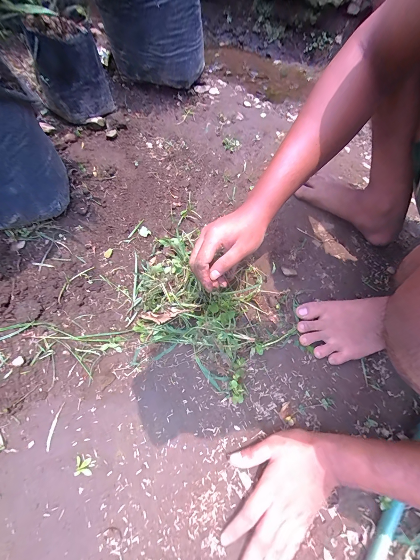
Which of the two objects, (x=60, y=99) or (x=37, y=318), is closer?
(x=37, y=318)

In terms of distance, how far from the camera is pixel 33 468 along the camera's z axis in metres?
0.335

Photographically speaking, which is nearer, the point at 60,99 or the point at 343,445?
the point at 343,445

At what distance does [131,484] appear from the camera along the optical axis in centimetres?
33.2

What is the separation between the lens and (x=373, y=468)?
0.276 meters

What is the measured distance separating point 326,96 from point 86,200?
0.489 metres

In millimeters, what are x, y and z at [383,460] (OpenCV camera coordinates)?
(199, 207, 276)

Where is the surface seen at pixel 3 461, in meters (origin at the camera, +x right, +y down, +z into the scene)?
(-0.289, 0.255, 0.337)

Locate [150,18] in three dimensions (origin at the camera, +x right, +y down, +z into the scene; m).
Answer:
(-0.125, -0.554, 0.508)

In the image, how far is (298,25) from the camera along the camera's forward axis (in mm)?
1040

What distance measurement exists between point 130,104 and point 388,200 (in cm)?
69.0

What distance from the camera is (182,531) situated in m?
0.314

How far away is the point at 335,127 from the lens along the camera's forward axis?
330mm

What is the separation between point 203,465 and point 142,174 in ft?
2.010

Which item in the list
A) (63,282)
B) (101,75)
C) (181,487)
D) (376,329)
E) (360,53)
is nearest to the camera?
(360,53)

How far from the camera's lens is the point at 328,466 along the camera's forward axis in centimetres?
30.5

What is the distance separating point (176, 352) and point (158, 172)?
0.451 metres

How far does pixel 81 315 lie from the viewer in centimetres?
44.9

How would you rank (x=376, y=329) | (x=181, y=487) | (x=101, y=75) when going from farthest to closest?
(x=101, y=75)
(x=376, y=329)
(x=181, y=487)

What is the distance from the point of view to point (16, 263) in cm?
45.3

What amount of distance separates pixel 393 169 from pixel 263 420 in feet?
1.629

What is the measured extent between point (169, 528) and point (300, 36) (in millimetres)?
1648
